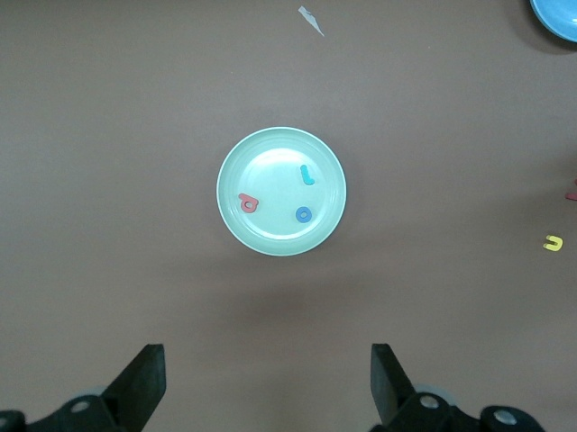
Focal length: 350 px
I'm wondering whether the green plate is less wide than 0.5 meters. yes
